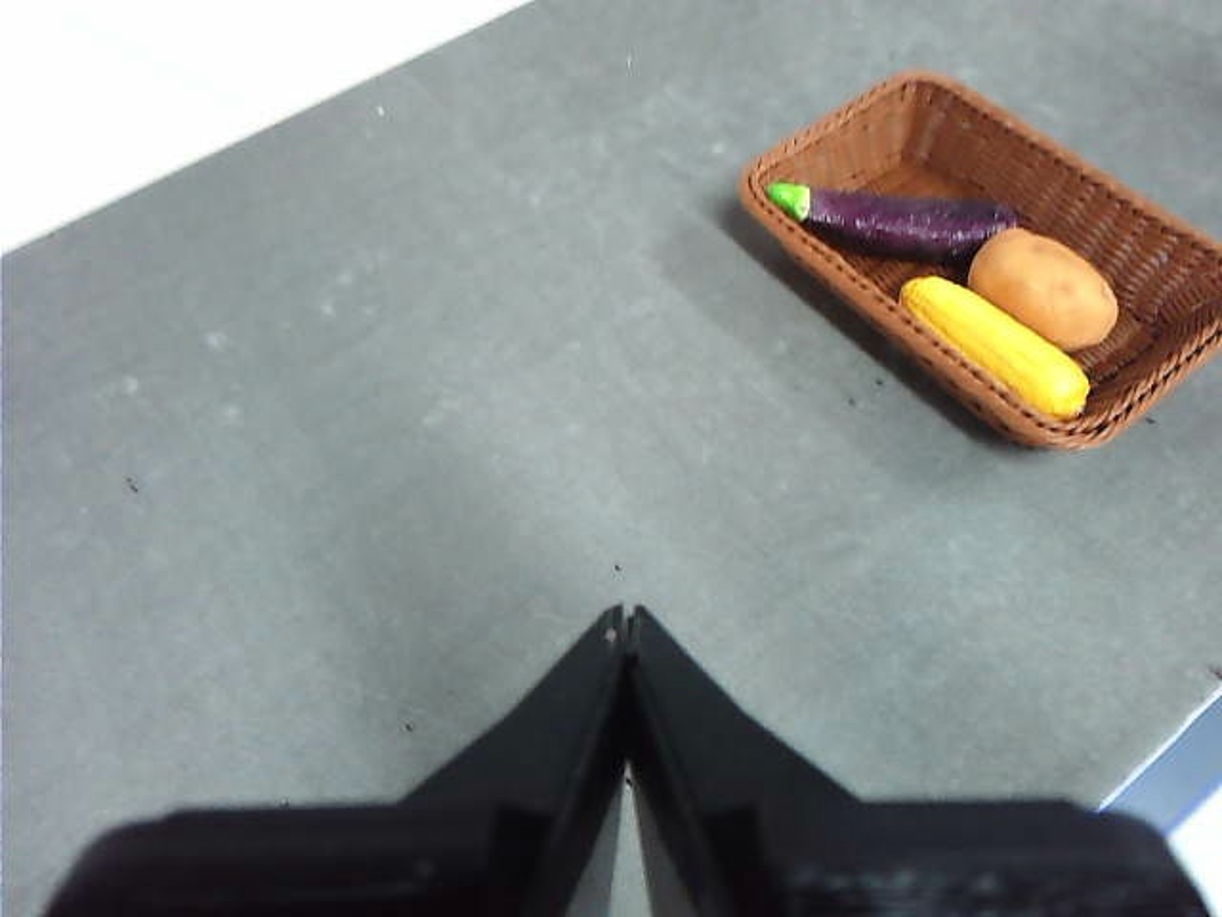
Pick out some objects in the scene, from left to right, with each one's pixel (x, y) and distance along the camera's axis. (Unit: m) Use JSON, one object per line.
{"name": "brown wicker basket", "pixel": [915, 132], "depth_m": 0.656}
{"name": "purple eggplant", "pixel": [932, 230], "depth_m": 0.576}
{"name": "yellow corn cob", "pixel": [1035, 369], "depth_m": 0.501}
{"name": "brown potato", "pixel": [1037, 279], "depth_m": 0.531}

